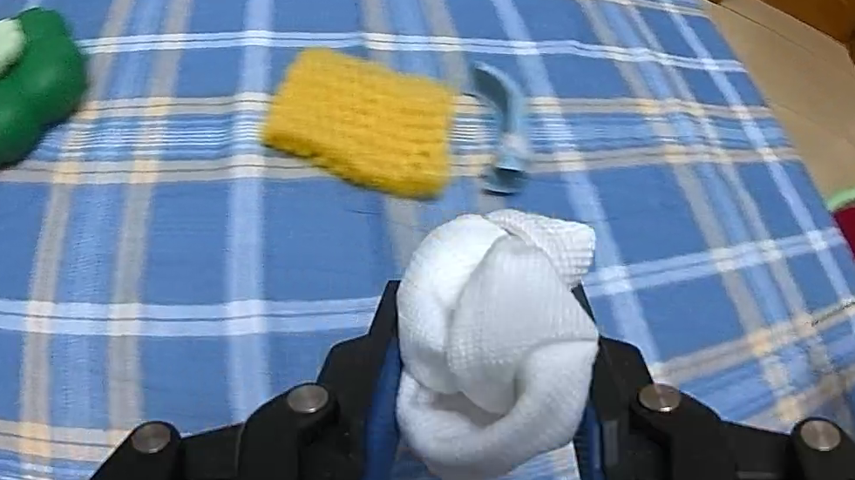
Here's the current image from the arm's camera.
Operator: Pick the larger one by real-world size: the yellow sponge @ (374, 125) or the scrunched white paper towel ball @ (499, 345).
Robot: yellow sponge
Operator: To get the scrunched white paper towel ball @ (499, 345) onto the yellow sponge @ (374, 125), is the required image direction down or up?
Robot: up
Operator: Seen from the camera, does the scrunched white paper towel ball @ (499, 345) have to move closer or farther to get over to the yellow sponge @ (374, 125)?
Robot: farther
